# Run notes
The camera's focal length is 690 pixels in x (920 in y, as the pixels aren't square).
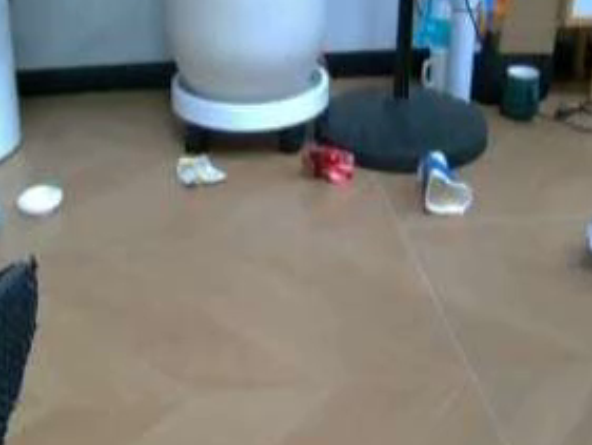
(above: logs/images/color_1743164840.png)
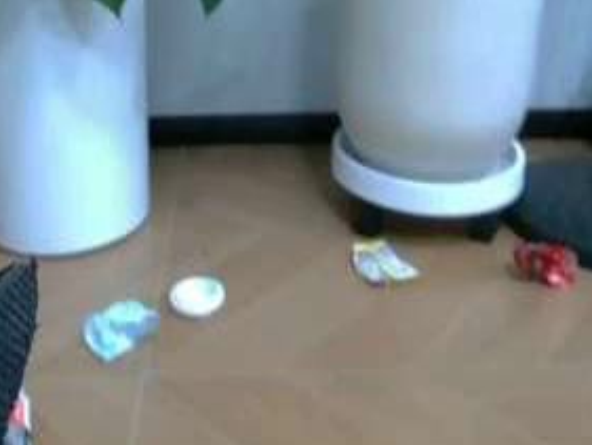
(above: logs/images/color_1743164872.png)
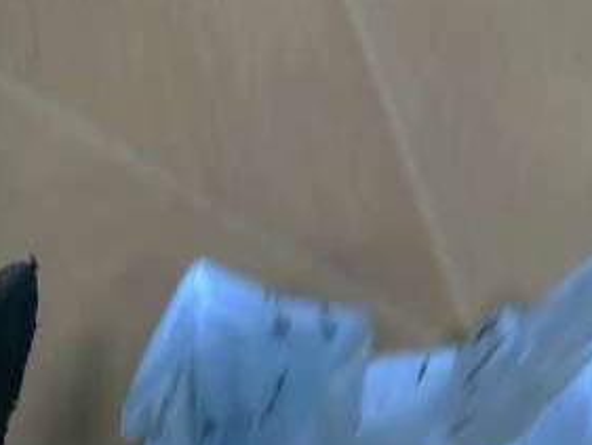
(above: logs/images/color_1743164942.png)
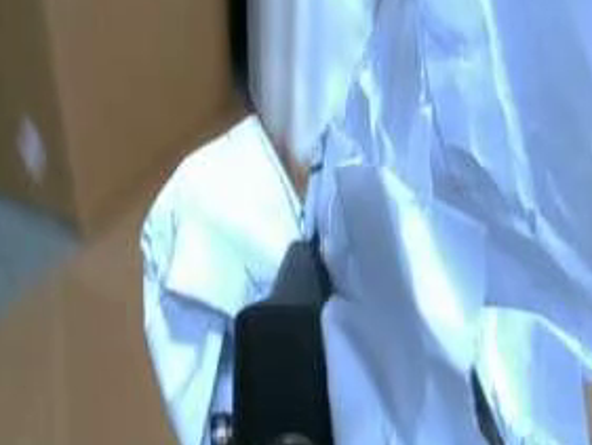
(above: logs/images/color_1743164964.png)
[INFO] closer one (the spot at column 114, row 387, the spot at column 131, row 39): spot at column 114, row 387
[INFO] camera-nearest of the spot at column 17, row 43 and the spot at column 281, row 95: spot at column 17, row 43
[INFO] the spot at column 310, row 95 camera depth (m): 0.94
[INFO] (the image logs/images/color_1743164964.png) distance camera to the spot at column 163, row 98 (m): 0.93
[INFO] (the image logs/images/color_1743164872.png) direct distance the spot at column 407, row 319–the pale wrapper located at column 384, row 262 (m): 0.15
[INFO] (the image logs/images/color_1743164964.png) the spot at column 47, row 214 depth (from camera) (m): 0.86
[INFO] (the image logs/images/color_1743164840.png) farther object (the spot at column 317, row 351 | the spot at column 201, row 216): spot at column 201, row 216
